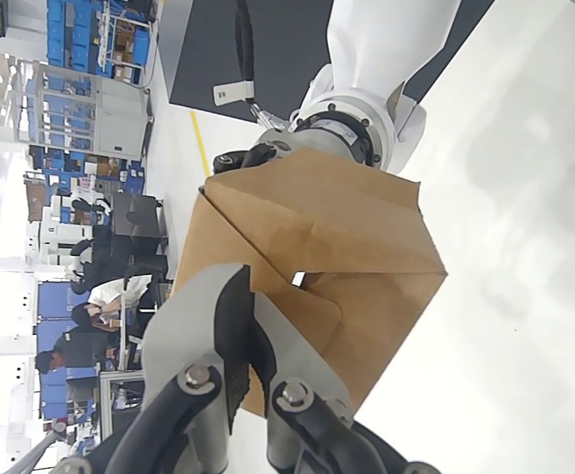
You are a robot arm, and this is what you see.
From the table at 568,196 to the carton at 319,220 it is 0.40 m.
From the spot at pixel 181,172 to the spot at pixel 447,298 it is 3.98 m.
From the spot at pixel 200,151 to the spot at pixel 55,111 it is 3.20 m.
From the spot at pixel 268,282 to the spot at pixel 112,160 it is 6.67 m.
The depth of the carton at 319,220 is 0.13 m.
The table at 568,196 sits 0.41 m from the camera.
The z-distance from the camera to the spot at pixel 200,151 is 3.62 m.
